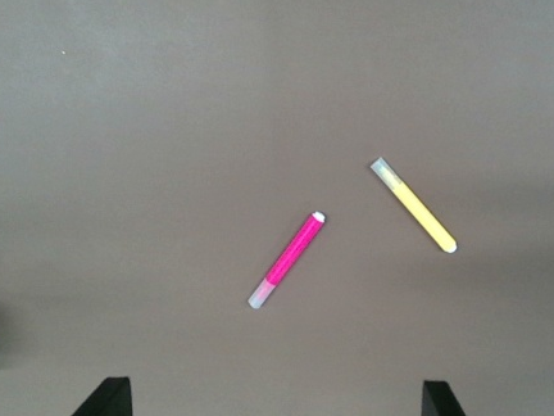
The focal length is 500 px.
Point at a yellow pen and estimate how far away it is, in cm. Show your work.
Position in the image: (421, 213)
Opposite edges: (375, 161), (453, 250)
Size in pixels = √((453 - 375)² + (250 - 161)²) = 118 px
Physical size ≈ 13.3 cm
Depth = focal length × physical size / size in pixels = 500 × 13.3 / 118 = 56.4 cm
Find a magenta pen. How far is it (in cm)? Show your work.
Position in the image: (307, 233)
Opposite edges: (252, 306), (322, 213)
Size in pixels = √((322 - 252)² + (306 - 213)²) = 116 px
Physical size ≈ 13.8 cm
Depth = focal length × physical size / size in pixels = 500 × 13.8 / 116 = 59.5 cm
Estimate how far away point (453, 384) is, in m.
0.59
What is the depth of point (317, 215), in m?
0.55
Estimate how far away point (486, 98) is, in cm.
51.9
